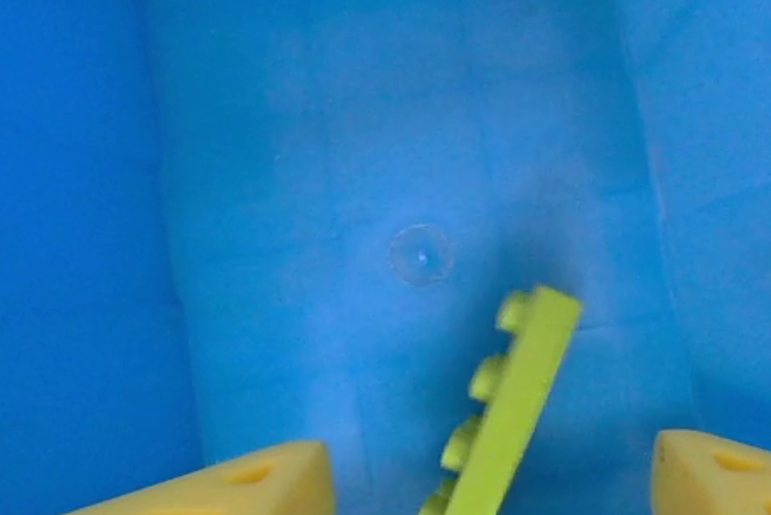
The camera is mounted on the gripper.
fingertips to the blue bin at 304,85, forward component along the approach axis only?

10.1 cm

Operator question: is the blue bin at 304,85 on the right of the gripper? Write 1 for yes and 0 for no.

0

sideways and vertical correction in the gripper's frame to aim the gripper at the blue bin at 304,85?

4.8 cm left, 3.0 cm up

